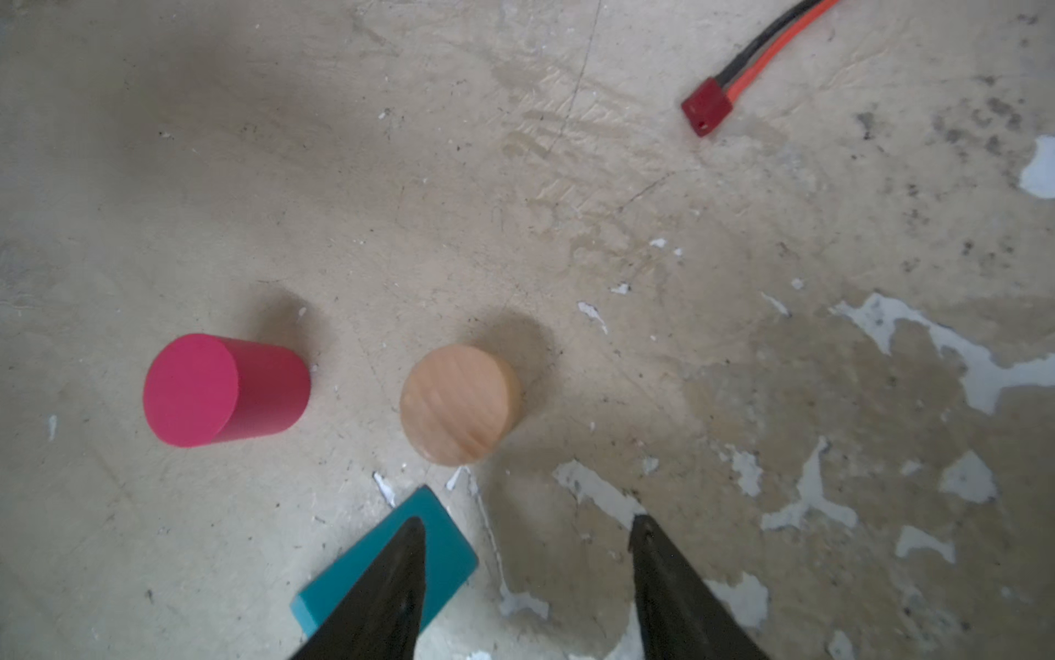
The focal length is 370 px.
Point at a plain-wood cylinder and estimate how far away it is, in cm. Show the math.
Pixel: (459, 402)
Edges: (418, 451), (496, 356)
Size in pixels = √((496 - 418)² + (451 - 356)²) = 123 px
Actual size ≈ 3.1 cm
Depth = focal length × actual size / size in pixels = 370 × 3.1 / 123 = 9.3 cm
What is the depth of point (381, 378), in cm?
13.0
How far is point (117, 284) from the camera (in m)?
0.145
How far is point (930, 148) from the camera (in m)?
0.124
